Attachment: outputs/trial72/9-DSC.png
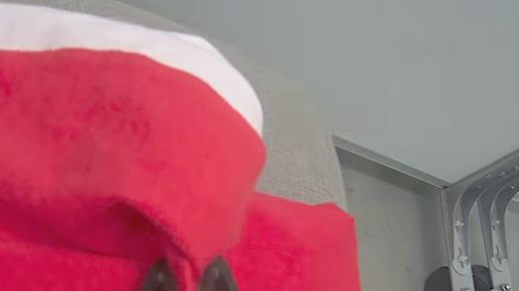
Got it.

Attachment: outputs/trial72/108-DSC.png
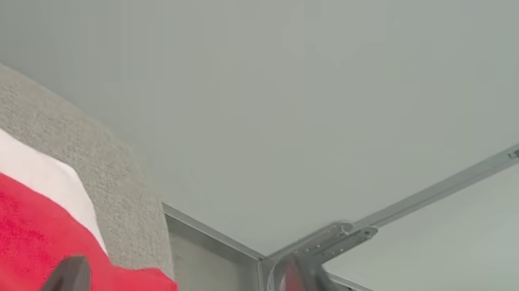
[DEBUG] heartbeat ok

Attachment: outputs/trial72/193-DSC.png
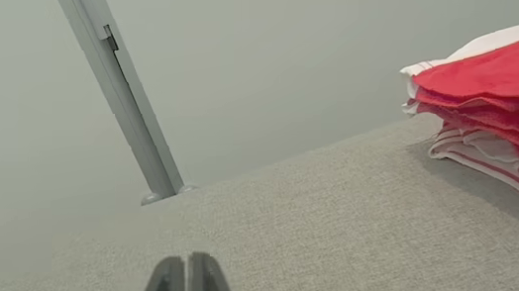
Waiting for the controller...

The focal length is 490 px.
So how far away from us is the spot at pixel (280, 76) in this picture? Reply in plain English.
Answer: That's 28.8 inches.
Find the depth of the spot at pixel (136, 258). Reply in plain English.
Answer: Looks like 13.9 inches.
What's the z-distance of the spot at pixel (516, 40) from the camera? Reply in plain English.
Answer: Around 13.4 inches.
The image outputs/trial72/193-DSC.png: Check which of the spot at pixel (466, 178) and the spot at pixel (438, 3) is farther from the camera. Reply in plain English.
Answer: Farther: the spot at pixel (438, 3)
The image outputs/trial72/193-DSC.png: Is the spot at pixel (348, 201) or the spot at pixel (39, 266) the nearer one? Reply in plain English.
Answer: The spot at pixel (348, 201), it seems.
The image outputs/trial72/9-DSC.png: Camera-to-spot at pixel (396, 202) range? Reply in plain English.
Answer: Its depth is about 34.5 inches.
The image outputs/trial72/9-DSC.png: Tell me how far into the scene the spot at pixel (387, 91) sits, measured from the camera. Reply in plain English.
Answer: Close to 27.9 inches.
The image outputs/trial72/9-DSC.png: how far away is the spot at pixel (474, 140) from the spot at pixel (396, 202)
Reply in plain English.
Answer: Roughly 6.4 inches.
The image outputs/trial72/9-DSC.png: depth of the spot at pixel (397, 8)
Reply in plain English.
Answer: Approximately 24.1 inches.
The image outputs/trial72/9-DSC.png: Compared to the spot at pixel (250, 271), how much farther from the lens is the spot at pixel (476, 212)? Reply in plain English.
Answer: 27.0 inches behind.
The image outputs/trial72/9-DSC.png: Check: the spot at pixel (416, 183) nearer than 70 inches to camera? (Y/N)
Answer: Y
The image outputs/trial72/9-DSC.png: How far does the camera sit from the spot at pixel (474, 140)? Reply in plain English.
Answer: Its depth is about 30.6 inches.
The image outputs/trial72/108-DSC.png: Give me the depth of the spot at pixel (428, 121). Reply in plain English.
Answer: 27.7 inches from the camera.
